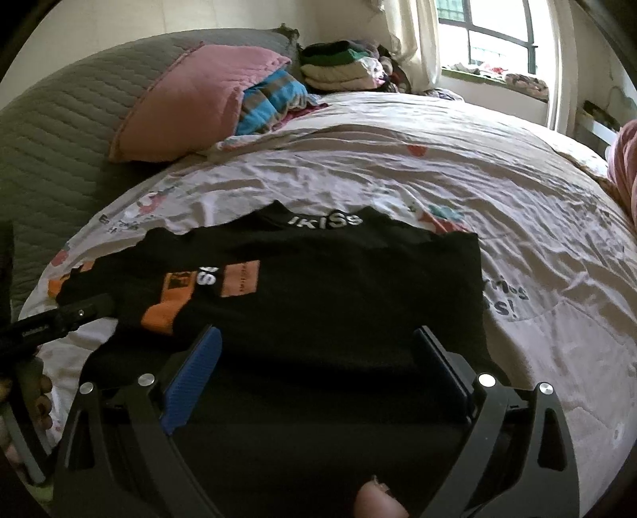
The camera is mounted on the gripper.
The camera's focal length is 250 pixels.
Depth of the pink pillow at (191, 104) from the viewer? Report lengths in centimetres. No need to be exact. I'd estimate 50 centimetres.
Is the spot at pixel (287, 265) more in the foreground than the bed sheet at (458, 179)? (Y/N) Y
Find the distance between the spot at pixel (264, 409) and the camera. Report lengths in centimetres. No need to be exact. Its depth is about 15 centimetres.
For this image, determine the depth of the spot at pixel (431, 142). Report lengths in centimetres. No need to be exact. Maybe 48 centimetres.
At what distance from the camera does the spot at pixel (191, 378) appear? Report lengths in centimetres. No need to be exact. Roughly 8 centimetres.
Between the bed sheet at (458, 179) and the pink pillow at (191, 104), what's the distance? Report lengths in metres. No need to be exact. Straight line: 0.67 metres.
